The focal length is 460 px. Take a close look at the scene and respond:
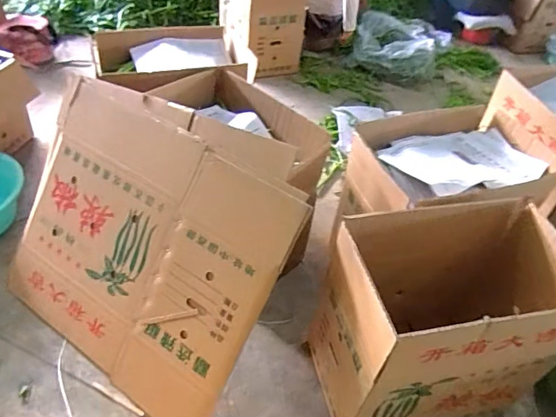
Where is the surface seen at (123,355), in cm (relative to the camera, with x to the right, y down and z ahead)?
(-44.5, 42.1, 132.1)

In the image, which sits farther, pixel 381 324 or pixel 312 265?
pixel 312 265

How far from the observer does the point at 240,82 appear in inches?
62.30

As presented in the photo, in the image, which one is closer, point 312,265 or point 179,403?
point 179,403

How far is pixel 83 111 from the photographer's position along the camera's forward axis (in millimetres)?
1430

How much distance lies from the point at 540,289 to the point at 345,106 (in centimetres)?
163.1

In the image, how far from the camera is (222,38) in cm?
189.6

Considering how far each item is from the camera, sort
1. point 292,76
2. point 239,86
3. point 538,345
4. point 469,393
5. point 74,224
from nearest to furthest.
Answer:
point 538,345 → point 469,393 → point 74,224 → point 239,86 → point 292,76

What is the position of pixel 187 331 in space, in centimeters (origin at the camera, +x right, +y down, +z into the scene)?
(-23.8, 32.4, 121.8)

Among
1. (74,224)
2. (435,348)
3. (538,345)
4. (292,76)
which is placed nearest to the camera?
(435,348)

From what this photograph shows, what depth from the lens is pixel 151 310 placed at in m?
1.271

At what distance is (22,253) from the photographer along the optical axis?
1.463m

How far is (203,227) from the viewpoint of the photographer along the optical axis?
1.208 metres

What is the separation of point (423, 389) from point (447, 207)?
17.69 inches

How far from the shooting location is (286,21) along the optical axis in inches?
105.27

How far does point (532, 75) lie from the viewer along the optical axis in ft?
6.609

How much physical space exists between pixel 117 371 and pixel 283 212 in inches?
27.28

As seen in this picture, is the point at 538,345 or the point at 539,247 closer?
the point at 538,345

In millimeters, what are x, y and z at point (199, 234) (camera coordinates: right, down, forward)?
(-205, 68, 1204)

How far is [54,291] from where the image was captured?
55.99 inches

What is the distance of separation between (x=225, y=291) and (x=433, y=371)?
1.682 feet

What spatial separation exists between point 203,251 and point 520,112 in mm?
1365

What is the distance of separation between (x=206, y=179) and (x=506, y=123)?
108.8 centimetres
